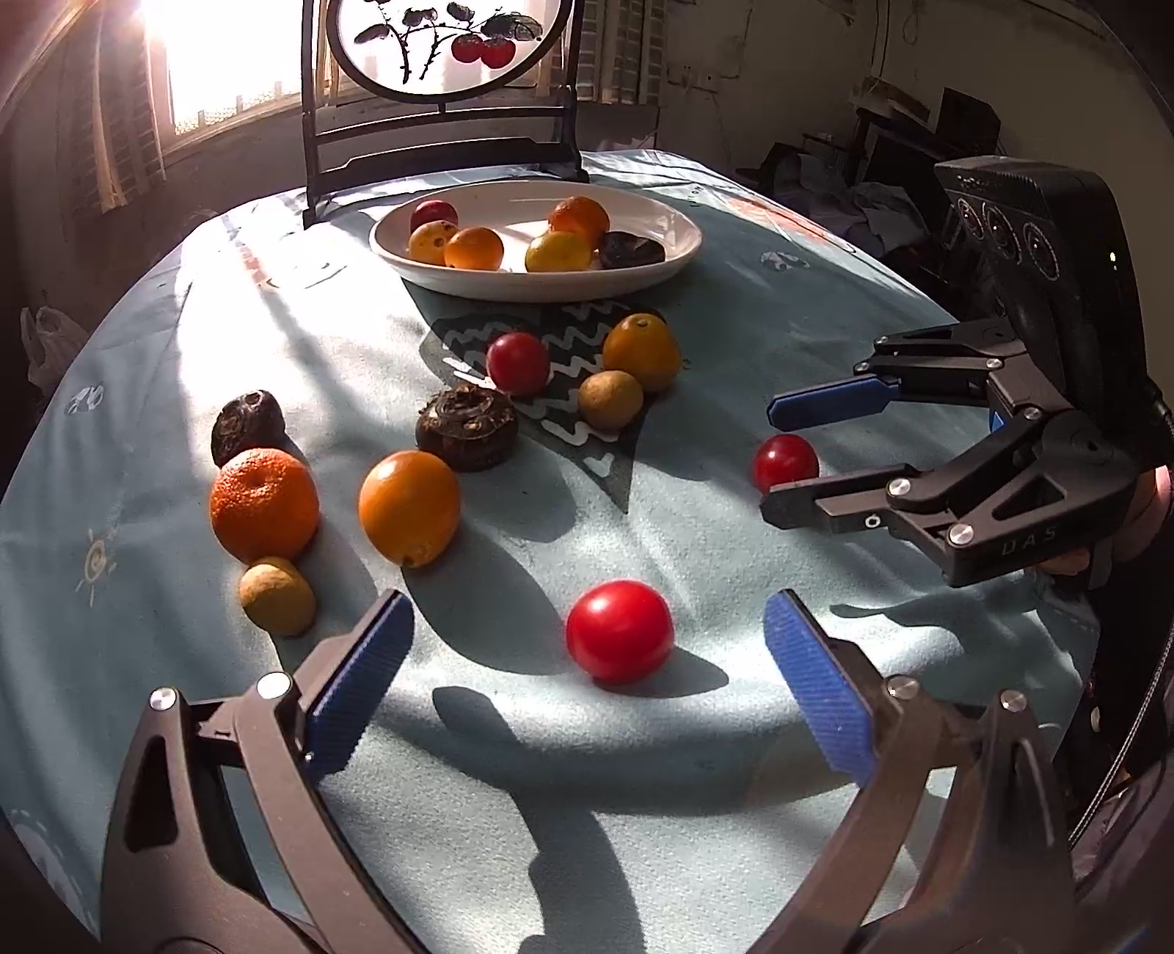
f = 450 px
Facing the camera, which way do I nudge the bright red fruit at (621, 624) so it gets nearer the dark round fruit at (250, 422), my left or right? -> right
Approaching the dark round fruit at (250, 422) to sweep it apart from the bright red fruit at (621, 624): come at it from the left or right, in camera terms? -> right
